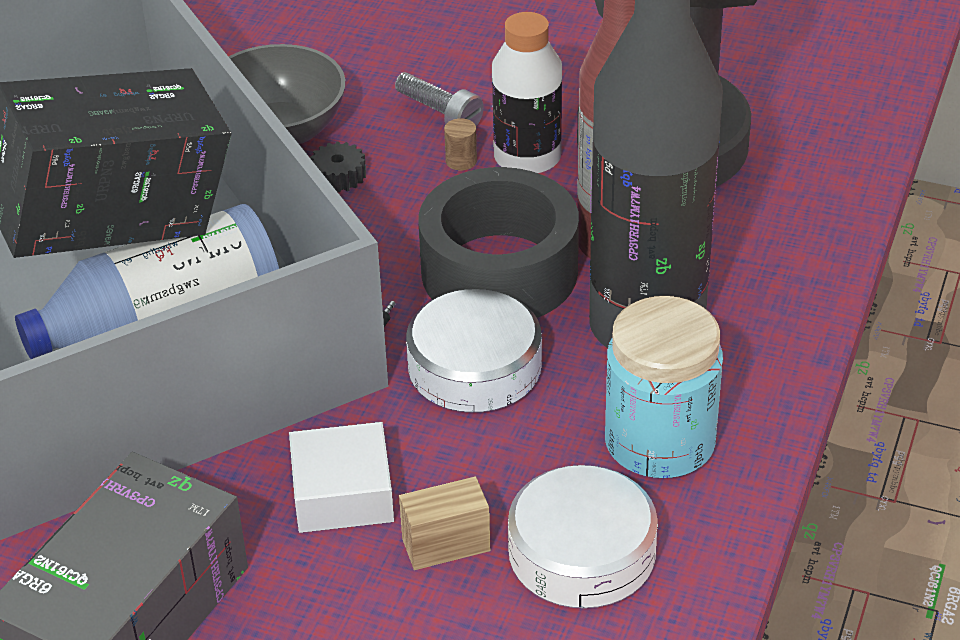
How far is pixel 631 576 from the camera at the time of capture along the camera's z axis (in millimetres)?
1102

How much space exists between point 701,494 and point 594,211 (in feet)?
0.61

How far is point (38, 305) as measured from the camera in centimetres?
130.7

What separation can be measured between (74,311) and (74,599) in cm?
23.9

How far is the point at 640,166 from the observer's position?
115.6 centimetres

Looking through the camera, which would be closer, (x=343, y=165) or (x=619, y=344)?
(x=619, y=344)

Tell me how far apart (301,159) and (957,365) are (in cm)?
144.0

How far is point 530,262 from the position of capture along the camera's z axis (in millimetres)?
1259

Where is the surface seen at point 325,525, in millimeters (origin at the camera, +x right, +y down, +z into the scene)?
(-91, 121, 1156)

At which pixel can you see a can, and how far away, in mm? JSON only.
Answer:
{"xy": [474, 350], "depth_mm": 1219}

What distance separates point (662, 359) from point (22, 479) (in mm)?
376

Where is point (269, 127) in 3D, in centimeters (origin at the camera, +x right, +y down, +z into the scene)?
(-13.4, -12.3, 125.5)

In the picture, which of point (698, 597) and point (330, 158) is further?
point (330, 158)

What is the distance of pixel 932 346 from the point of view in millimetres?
2495

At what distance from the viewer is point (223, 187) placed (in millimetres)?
1395

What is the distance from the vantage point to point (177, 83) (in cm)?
121.6

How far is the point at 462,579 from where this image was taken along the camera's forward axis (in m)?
1.13

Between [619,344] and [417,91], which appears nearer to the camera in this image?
[619,344]
